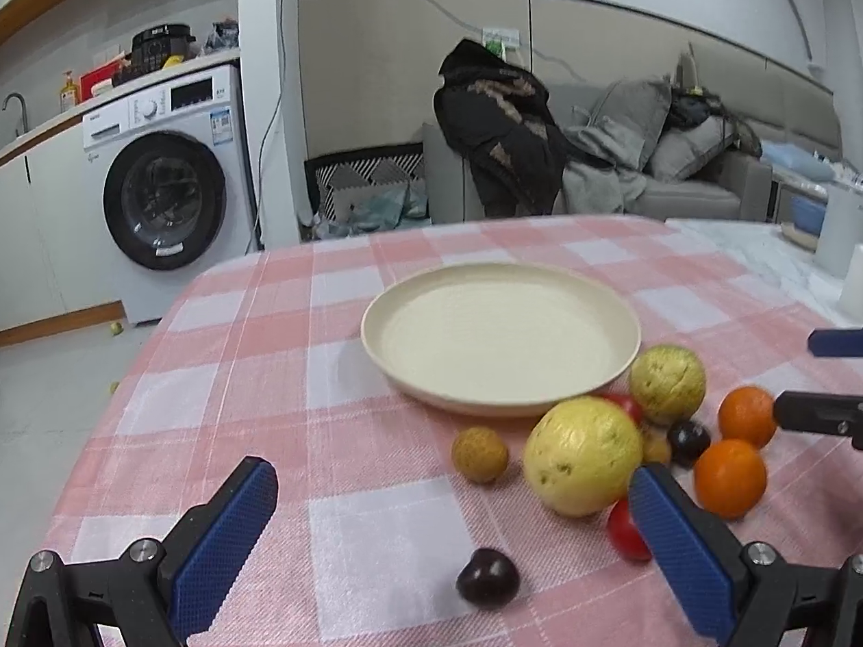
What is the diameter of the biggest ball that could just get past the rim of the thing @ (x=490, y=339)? about 19.1 cm
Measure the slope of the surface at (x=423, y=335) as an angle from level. about 4°
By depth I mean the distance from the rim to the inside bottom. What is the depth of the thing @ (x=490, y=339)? about 2.3 cm
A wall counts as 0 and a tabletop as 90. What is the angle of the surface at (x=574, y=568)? about 90°
